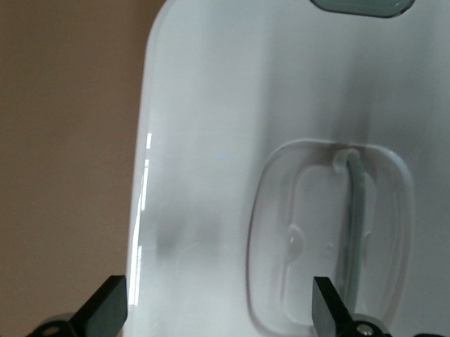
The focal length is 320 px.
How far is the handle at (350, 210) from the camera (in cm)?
20.3
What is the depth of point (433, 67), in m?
0.191
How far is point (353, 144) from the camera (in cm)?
19.9
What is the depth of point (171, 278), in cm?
18.9
